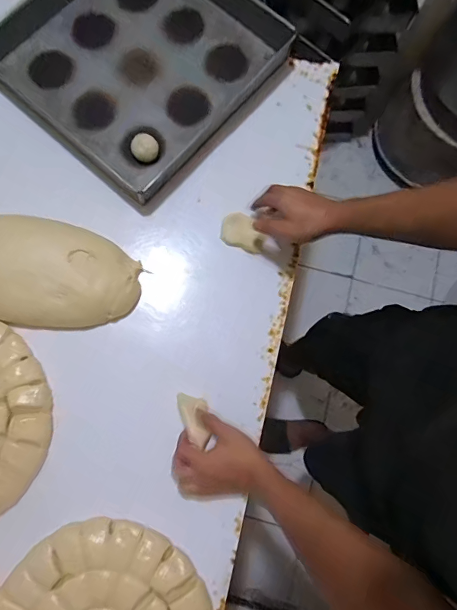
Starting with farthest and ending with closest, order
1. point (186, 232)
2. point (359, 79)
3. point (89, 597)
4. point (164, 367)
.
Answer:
point (359, 79), point (164, 367), point (186, 232), point (89, 597)

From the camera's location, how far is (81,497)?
2.256 feet

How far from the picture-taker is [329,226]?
0.568 metres

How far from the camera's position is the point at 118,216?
72.2 centimetres

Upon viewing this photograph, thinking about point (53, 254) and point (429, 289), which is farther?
point (429, 289)

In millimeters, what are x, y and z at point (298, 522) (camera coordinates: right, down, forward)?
(73, 233, 444)

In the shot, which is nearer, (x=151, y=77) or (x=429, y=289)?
(x=151, y=77)

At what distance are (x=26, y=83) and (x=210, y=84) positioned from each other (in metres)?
0.338

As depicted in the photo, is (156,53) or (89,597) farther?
(156,53)

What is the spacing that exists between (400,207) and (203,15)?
0.598 meters

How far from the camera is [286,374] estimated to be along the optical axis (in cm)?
144.4

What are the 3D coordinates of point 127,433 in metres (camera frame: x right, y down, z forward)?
(-0.204, 0.257, 0.797)

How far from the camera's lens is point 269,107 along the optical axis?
779 mm

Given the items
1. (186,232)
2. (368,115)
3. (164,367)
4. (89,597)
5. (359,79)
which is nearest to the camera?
(89,597)

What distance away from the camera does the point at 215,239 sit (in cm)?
71.3

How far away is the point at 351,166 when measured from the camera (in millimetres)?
1709

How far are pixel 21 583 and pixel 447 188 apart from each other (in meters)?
0.756

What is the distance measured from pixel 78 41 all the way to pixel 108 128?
0.209 metres

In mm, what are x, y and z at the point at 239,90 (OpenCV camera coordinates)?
(16, -404, 770)

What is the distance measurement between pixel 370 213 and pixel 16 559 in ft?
2.295

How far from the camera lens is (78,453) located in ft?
2.401

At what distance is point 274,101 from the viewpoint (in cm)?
78.0

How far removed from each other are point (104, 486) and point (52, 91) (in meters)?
0.735
